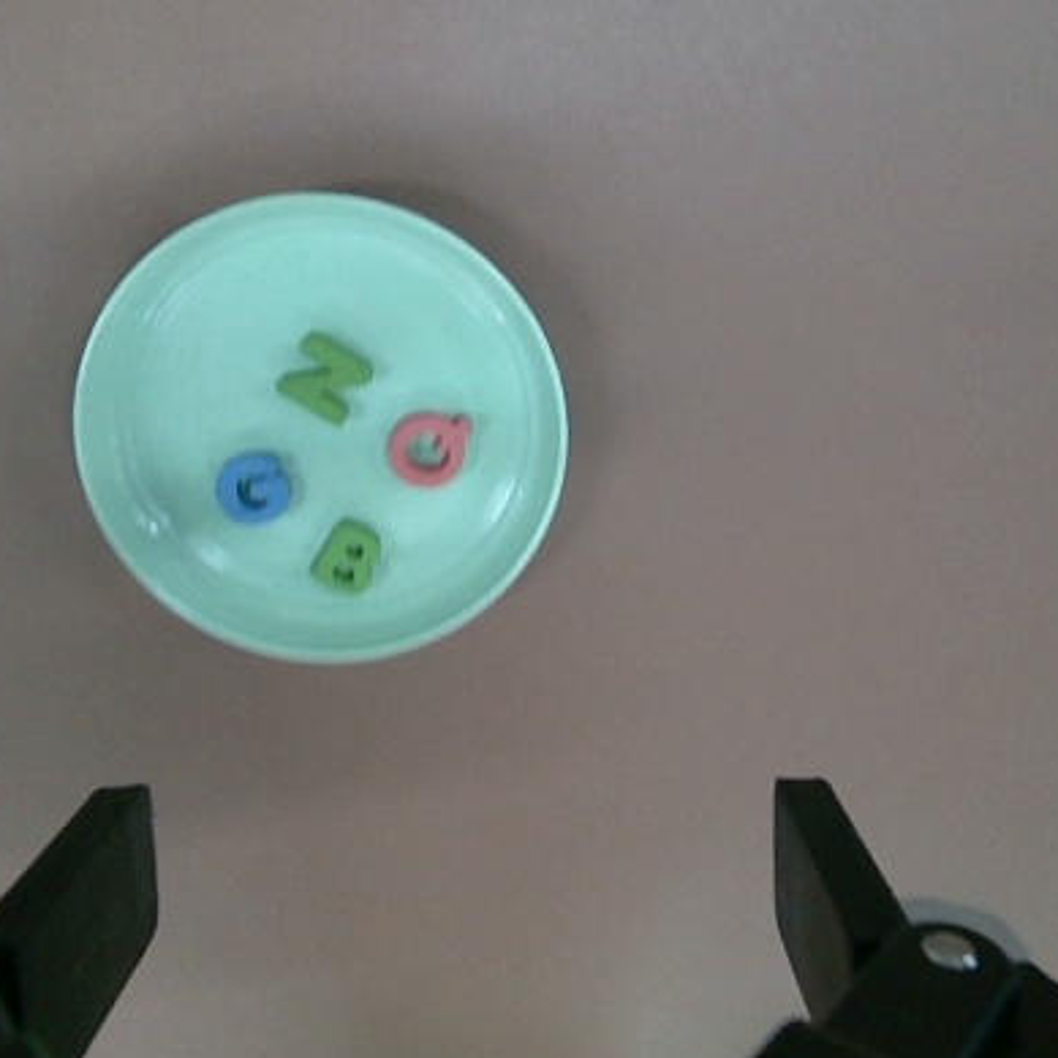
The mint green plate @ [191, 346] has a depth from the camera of 43 cm.
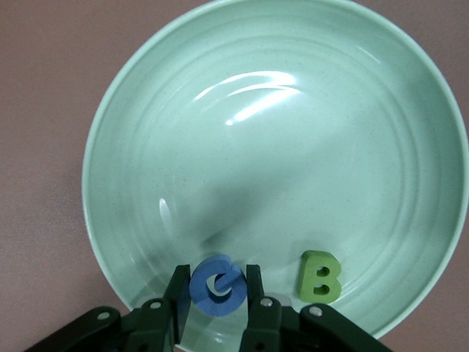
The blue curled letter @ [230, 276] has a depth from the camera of 15 cm.
